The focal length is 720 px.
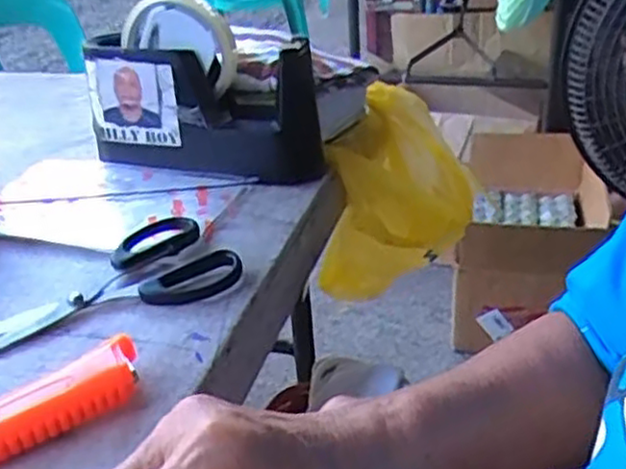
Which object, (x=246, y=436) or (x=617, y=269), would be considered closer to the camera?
(x=246, y=436)

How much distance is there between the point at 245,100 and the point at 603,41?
564 mm

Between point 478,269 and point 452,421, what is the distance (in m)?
1.091

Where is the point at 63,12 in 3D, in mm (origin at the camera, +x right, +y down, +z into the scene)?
(-549, -489, 1588)

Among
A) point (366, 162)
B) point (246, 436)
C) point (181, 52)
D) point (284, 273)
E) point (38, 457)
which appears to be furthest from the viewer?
point (366, 162)

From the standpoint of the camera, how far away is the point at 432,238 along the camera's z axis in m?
0.655

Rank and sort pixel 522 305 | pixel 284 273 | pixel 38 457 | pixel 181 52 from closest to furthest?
pixel 38 457, pixel 284 273, pixel 181 52, pixel 522 305

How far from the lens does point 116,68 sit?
55.0 cm

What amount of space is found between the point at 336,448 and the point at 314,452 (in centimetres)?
1.1

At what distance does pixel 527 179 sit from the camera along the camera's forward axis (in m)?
1.645

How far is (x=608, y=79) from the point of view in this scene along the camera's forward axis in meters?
0.939

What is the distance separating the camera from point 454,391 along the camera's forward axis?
0.307 metres

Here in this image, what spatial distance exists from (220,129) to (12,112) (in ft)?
1.142

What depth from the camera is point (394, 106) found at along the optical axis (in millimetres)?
719

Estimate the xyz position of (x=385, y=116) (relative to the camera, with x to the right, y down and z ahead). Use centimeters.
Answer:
(7.1, -11.6, 70.2)

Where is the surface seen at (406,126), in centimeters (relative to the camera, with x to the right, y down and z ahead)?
(9.4, -10.9, 72.2)

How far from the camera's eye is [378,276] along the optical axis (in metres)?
0.685

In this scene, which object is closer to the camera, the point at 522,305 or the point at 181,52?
the point at 181,52

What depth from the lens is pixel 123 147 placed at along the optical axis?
1.912ft

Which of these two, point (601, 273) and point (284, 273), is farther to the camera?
point (284, 273)

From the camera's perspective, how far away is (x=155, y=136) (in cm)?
57.0

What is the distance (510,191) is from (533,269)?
1.096ft

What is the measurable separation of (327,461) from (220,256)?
22.3cm
